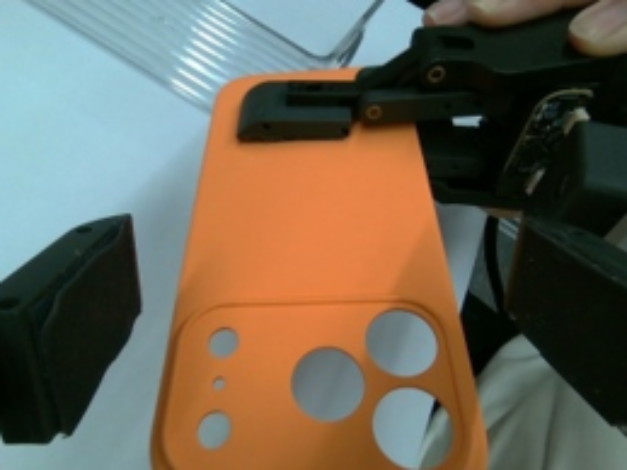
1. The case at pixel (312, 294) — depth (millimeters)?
112 millimetres
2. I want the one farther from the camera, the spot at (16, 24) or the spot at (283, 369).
the spot at (16, 24)
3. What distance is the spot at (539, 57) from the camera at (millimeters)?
127 millimetres
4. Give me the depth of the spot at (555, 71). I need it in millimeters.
127 millimetres
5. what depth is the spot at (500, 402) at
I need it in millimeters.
271 millimetres
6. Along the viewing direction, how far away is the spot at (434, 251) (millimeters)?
119 millimetres
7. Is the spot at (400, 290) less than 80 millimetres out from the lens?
no
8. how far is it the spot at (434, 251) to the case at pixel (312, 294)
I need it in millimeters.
36 millimetres
